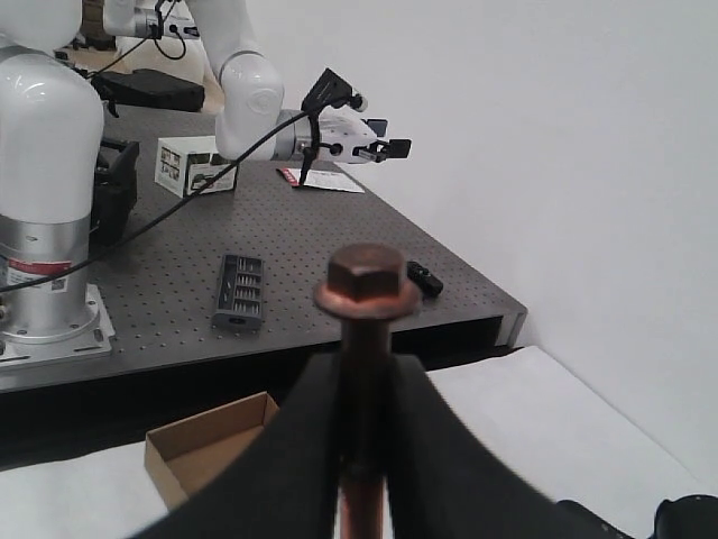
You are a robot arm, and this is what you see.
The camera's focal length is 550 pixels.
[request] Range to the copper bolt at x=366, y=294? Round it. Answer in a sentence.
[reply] Looking through the camera, the copper bolt at x=366, y=294 is about 10 centimeters away.
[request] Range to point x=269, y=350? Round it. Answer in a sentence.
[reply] Looking through the camera, point x=269, y=350 is about 76 centimeters away.
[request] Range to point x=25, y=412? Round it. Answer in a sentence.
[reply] Looking through the camera, point x=25, y=412 is about 60 centimeters away.
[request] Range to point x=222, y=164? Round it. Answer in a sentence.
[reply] Looking through the camera, point x=222, y=164 is about 116 centimeters away.
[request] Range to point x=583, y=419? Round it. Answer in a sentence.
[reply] Looking through the camera, point x=583, y=419 is about 87 centimeters away.
